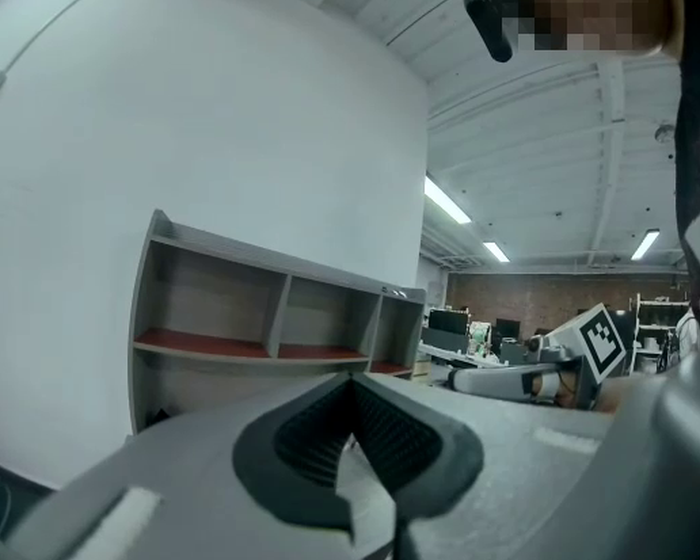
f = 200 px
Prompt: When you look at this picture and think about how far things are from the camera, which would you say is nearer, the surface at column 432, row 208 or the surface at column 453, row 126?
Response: the surface at column 453, row 126

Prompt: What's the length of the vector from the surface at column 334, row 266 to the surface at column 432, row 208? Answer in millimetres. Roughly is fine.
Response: approx. 2770 millimeters

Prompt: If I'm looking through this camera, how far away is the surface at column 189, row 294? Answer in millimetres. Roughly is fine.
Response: approx. 437 millimeters

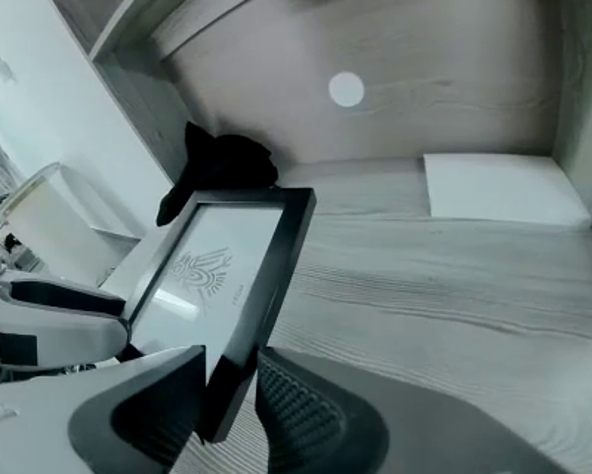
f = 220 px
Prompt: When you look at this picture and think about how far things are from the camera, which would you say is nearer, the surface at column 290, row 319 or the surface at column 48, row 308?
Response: the surface at column 48, row 308

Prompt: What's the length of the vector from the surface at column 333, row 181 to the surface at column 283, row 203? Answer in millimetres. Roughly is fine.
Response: approx. 215 millimeters

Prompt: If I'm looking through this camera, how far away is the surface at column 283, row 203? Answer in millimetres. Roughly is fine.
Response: approx. 145 millimeters

